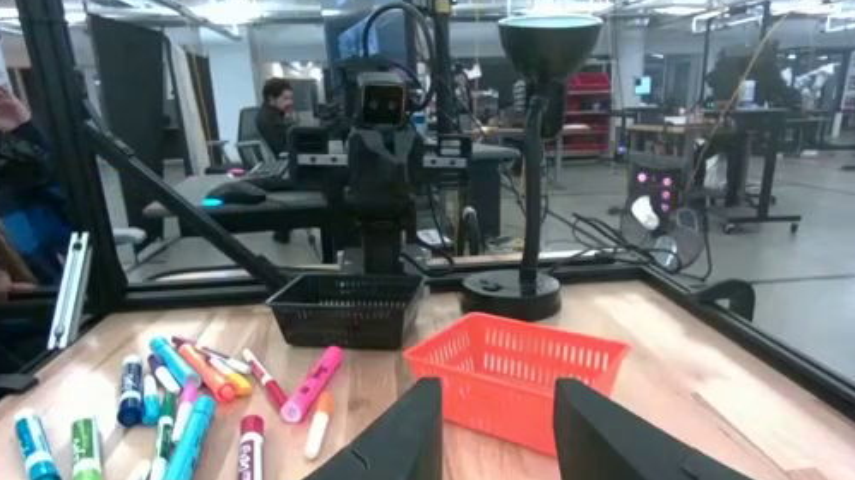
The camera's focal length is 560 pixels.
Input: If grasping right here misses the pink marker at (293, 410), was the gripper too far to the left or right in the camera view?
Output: right
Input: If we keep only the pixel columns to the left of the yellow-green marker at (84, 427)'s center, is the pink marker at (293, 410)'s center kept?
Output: no
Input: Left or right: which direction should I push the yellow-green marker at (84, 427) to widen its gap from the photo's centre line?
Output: left
